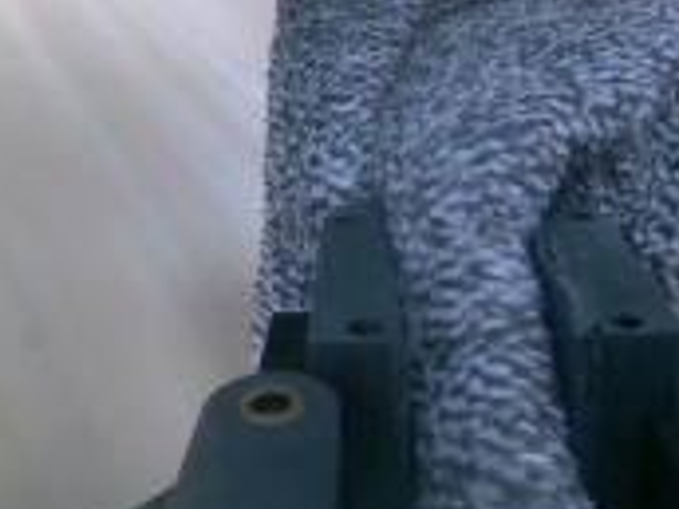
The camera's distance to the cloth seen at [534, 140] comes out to 94mm.
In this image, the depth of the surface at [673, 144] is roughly 102mm.
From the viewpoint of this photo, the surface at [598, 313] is 74mm away.
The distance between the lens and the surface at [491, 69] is 106mm.
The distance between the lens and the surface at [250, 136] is 233mm.
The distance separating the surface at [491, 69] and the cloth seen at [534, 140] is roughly 16mm.
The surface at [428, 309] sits 87mm from the camera.
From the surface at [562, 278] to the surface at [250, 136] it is 161mm.
